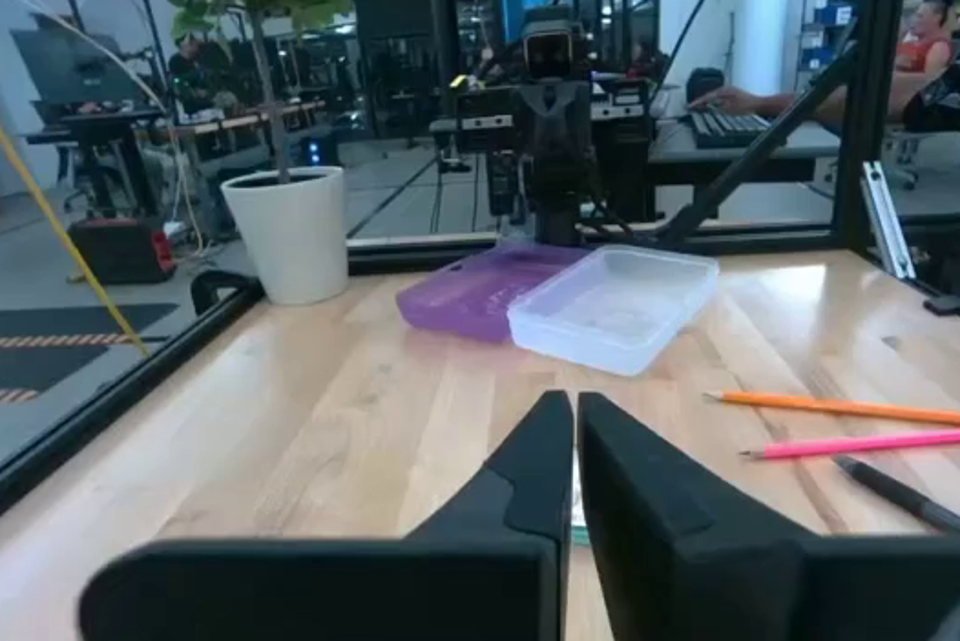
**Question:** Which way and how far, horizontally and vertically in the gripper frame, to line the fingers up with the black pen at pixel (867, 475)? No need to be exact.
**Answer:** Move 0.19 m right and 0.15 m down.

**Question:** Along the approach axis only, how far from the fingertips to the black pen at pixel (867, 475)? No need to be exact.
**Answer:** About 0.19 m, forward only.

